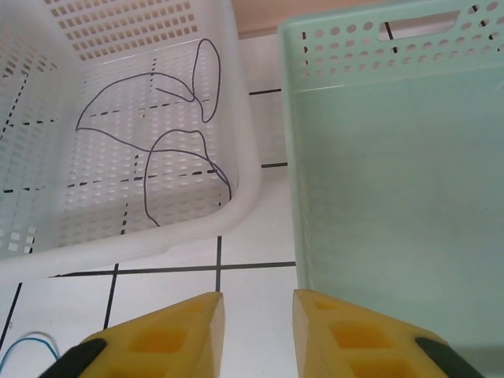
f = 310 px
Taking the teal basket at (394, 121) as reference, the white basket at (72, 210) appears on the left side in the photo.
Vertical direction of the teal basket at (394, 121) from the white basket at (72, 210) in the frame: up
